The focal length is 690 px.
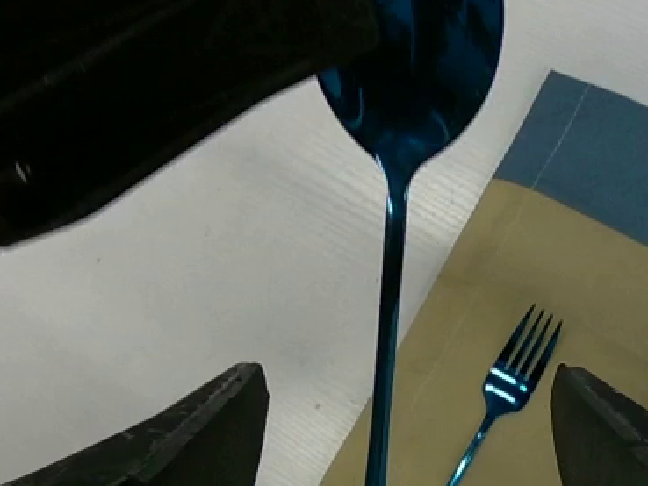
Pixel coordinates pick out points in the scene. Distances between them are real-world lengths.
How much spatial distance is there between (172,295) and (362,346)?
117 millimetres

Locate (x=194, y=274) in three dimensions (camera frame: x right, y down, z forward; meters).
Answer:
(-0.073, 0.018, 0.405)

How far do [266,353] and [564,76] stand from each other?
216mm

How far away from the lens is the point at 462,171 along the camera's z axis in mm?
362

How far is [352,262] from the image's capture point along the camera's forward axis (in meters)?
0.374

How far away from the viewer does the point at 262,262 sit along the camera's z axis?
0.392 metres

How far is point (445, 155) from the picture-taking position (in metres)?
0.367

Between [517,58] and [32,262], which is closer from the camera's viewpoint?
[517,58]

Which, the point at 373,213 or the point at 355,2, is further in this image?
the point at 373,213

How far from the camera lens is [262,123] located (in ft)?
1.334

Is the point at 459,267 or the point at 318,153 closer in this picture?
the point at 459,267

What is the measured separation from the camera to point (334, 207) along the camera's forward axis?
0.383m

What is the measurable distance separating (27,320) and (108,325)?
0.057 metres

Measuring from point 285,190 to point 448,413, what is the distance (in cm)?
15.2

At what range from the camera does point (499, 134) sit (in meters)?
0.359

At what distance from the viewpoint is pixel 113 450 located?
0.098 metres

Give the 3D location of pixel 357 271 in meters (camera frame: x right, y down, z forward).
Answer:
(0.018, 0.015, 0.373)
